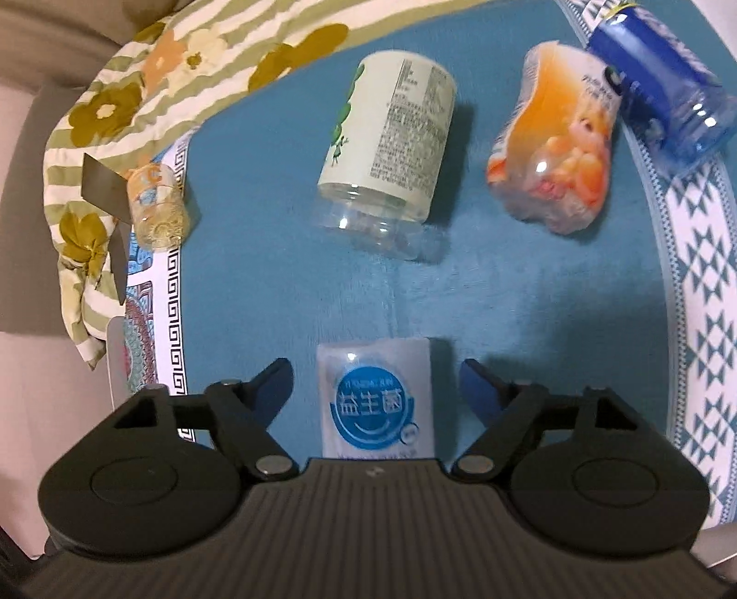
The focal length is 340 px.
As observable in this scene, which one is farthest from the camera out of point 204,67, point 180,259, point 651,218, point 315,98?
point 204,67

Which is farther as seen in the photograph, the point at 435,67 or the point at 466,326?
the point at 466,326

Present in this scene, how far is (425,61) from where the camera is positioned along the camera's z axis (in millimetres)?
152

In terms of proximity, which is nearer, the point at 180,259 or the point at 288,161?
the point at 288,161

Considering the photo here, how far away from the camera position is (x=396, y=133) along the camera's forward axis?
0.499ft

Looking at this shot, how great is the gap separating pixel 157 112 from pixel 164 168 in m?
0.690

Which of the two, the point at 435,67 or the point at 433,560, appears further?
the point at 435,67

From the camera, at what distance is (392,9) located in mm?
438

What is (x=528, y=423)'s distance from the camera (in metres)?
0.069

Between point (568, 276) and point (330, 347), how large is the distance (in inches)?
5.13

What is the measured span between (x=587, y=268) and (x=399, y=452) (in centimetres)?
13.6

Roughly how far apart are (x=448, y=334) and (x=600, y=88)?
0.157m

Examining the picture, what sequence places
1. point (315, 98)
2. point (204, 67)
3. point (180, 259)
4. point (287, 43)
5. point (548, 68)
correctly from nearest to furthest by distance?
point (548, 68)
point (315, 98)
point (180, 259)
point (287, 43)
point (204, 67)

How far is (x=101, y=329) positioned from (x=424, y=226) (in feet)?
3.524

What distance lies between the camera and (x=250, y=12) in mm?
617

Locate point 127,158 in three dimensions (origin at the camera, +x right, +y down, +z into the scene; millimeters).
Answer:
(-739, -387, 785)

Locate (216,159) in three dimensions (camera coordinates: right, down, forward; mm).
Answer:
(-158, -128, 303)

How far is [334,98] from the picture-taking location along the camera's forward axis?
243 millimetres

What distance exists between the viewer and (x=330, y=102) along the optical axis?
0.803 feet

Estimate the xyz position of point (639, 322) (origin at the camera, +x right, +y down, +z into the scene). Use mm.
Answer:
(144, 19, 145)

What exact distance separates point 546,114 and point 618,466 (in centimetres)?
13.7

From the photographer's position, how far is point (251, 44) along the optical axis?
59.9cm

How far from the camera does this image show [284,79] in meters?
0.276
